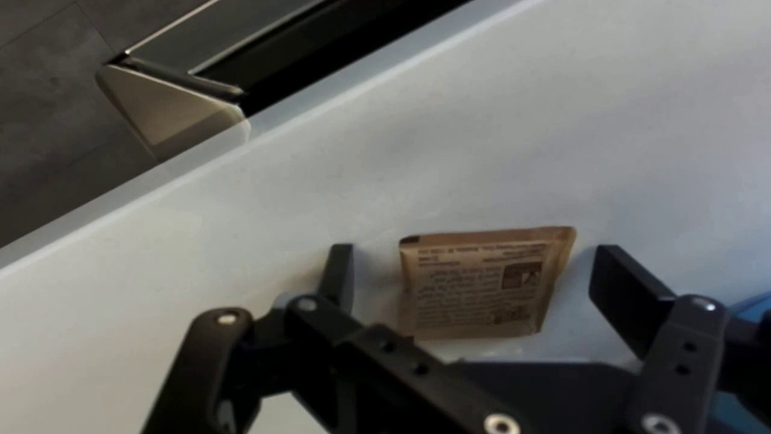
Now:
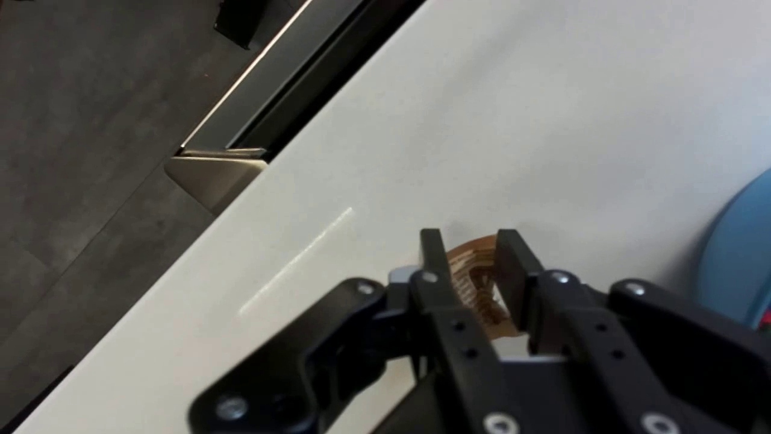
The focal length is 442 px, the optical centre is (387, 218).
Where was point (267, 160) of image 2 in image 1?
[245, 110]
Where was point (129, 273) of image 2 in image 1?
[3, 127]
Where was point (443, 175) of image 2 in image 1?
[468, 210]
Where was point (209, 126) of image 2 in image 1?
[173, 36]
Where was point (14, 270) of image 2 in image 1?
out of view
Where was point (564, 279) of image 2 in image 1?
on the gripper
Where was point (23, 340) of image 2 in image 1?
out of view
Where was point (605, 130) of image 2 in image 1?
[653, 212]
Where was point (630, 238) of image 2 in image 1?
hidden
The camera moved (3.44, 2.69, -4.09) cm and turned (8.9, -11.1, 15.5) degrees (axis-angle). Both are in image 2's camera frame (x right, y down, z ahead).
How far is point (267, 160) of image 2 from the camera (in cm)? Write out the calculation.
Match in image 1: (245, 110)
Lens distortion: small
Corrected for the turn = (245, 110) rotated by (-8.9, 11.1, -15.5) degrees = (323, 211)
Shift in x = 323 - 267 = 56 px
Pixels from centre = 323 - 387 = -64 px
Depth = (focal length * move right - pixels from centre * move ahead) / shift = (442 * 3.44 - (-64) * (-4.09)) / 56 = (1520.48 - 261.76) / 56 = 1258.72 / 56 = 22.5 cm
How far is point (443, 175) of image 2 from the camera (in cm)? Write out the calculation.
Match in image 1: (468, 210)
Lens distortion: small
Corrected for the turn = (468, 210) rotated by (-8.9, 11.1, -15.5) degrees = (565, 245)
Shift in x = 565 - 443 = 122 px
Pixels from centre = 565 - 387 = 178 px
Depth = (focal length * move right - pixels from centre * move ahead) / shift = (442 * 3.44 - 178 * (-4.09)) / 122 = (1520.48 - (-728.02)) / 122 = 2248.5 / 122 = 18.4 cm
